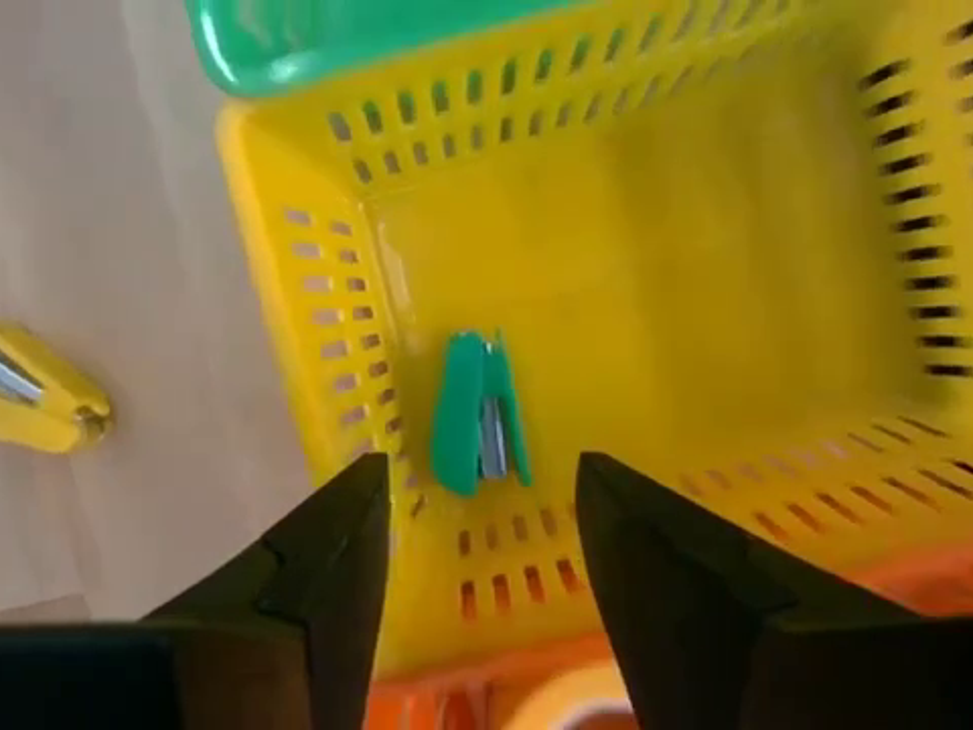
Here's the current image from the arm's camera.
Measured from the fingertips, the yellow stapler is 13 cm away.
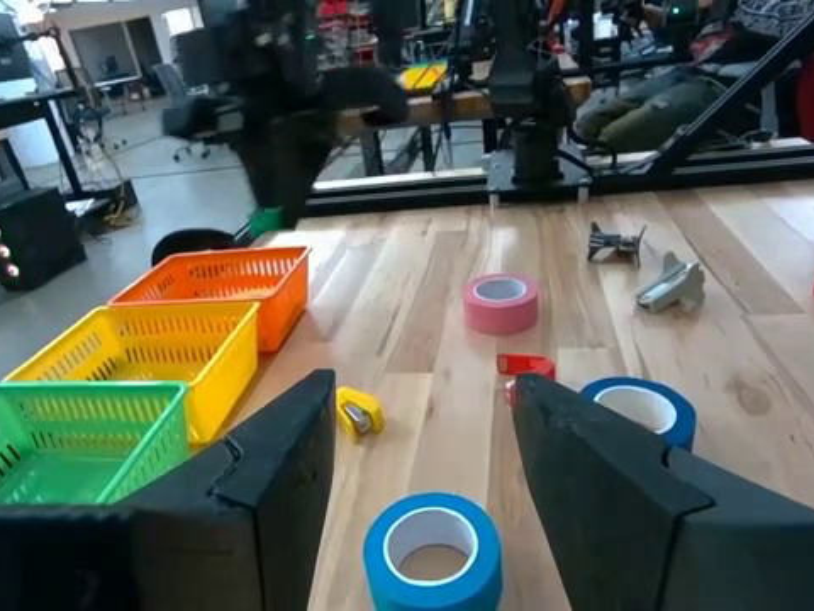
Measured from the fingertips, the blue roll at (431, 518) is 17 cm away.
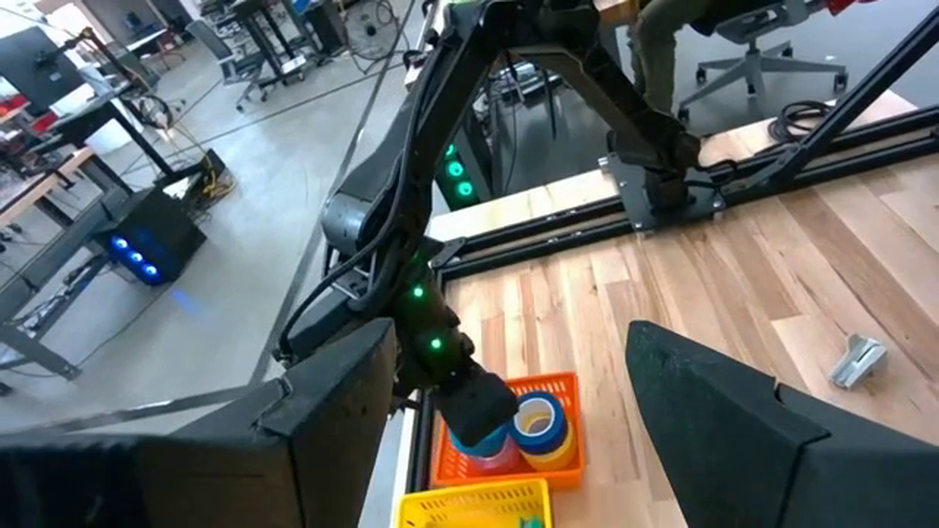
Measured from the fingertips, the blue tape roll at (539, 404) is 41 cm away.
